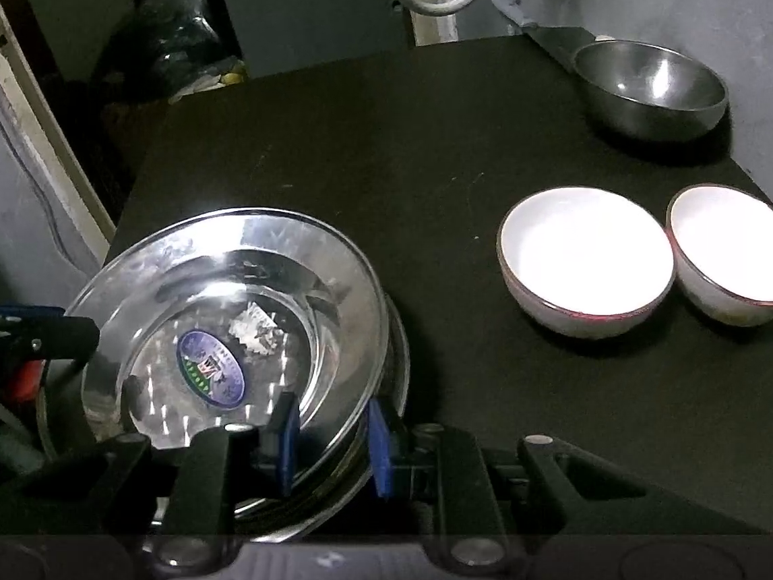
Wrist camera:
How broad is the blue sticker at [211, 369], in cm? -> 2.3
Which is closest to the camera between the white bowl at [585, 259] and the white hose at [439, 7]? -> white bowl
What depth would a depth sensor at the camera report for the grey metal dish at [192, 281], in cm? -> 23.4
